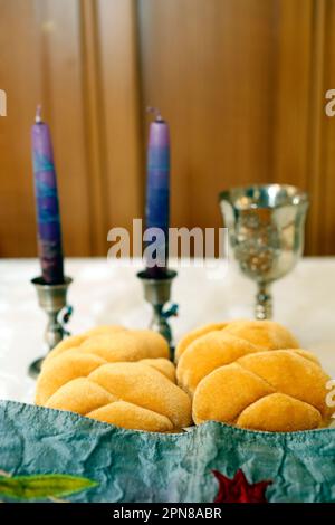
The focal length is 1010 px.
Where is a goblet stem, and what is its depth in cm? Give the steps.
Location: (264, 302)
Edge pixels: (262, 320), (264, 283)
Size in pixels = sqrt((264 - 262)^2 + (320 - 283)^2) = 37 px
Physical size ≈ 3.1 cm
Depth = focal length * physical size / size in pixels = 1010 * 3.1 / 37 = 84.6 cm
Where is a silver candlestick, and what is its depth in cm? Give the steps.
Location: (53, 311)
Edge pixels: (35, 376), (65, 277)
Size in pixels = sqrt((65 - 35)^2 + (376 - 277)^2) = 103 px
Physical size ≈ 7.7 cm
Depth = focal length * physical size / size in pixels = 1010 * 7.7 / 103 = 75.5 cm
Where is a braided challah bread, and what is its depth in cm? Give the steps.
Location: (115, 380)
Edge pixels: (44, 363), (189, 398)
Size in pixels = sqrt((189 - 44)^2 + (398 - 363)^2) = 149 px
Physical size ≈ 9.0 cm
Depth = focal length * physical size / size in pixels = 1010 * 9.0 / 149 = 61.0 cm
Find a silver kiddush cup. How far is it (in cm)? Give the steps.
Location: (265, 234)
Edge pixels: (265, 185), (266, 318)
Size in pixels = sqrt((266 - 265)^2 + (318 - 185)^2) = 133 px
Physical size ≈ 10.8 cm
Depth = focal length * physical size / size in pixels = 1010 * 10.8 / 133 = 82.0 cm
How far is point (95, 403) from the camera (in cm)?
59.4
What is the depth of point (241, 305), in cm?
93.7
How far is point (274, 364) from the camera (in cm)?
60.6
